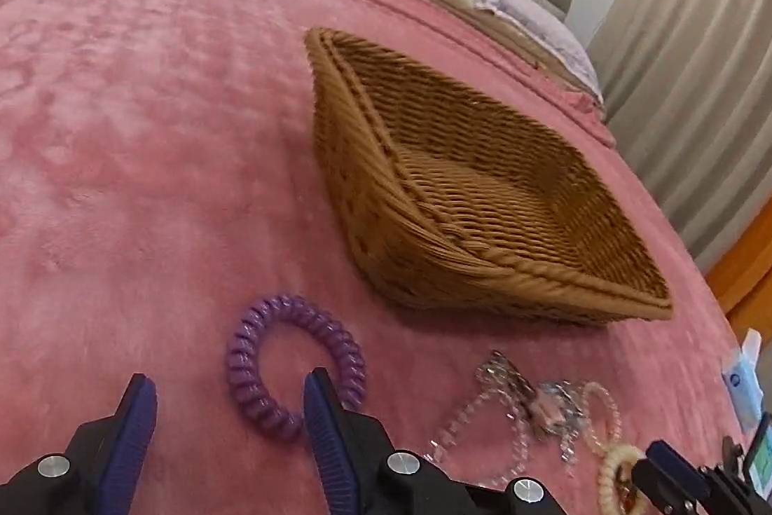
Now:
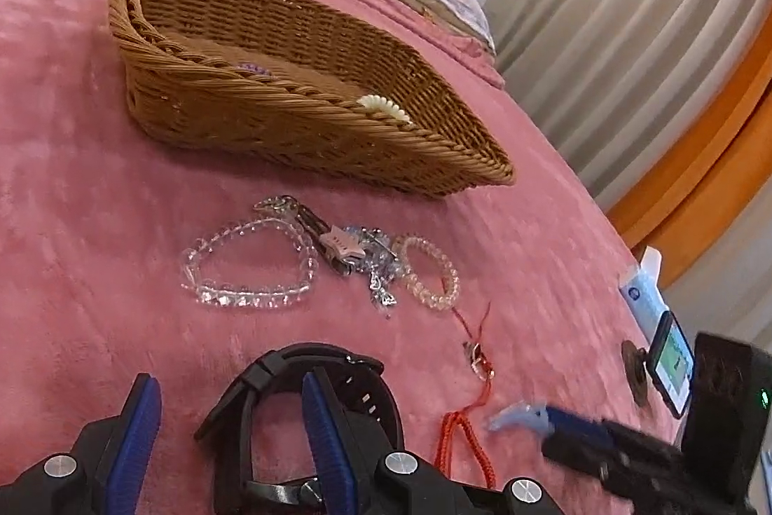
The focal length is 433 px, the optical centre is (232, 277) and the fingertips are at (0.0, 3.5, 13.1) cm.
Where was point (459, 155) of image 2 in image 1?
[643, 309]
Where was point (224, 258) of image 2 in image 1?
[459, 446]
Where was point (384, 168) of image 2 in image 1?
[573, 312]
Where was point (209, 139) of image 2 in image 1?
[439, 301]
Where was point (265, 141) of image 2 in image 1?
[487, 301]
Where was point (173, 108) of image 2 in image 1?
[421, 278]
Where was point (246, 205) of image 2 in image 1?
[469, 374]
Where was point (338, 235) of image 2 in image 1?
[544, 401]
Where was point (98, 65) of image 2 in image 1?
[302, 182]
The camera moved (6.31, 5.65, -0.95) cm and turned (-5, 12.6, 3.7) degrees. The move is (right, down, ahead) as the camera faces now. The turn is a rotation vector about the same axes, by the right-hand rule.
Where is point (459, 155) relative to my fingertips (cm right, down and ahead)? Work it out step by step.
Same point in image 1: (643, 309)
Lens distortion: too large to triangulate
Estimated depth ≈ 21.6 cm
Right of the camera ≈ 12.9 cm
Down from the camera ≈ -6.9 cm
From the fingertips = (right, down, depth) − fingertips = (12.9, -6.9, 21.6) − (0.0, 3.5, 13.1) = (12.9, -10.4, 8.5) cm
Between the fingers? no
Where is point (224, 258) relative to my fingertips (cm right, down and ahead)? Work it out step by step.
Same point in image 1: (459, 446)
Lens distortion: too large to triangulate
Estimated depth ≈ 17.7 cm
Right of the camera = (x − centre x) × depth / focal length = (224 − 232) × 17.7 / 433 = -0.3 cm
Down from the camera = (y − centre y) × depth / focal length = (258 − 277) × 17.7 / 433 = -0.8 cm
From the fingertips = (right, down, depth) − fingertips = (-0.3, -0.8, 17.7) − (0.0, 3.5, 13.1) = (-0.3, -4.3, 4.6) cm
Between the fingers? no
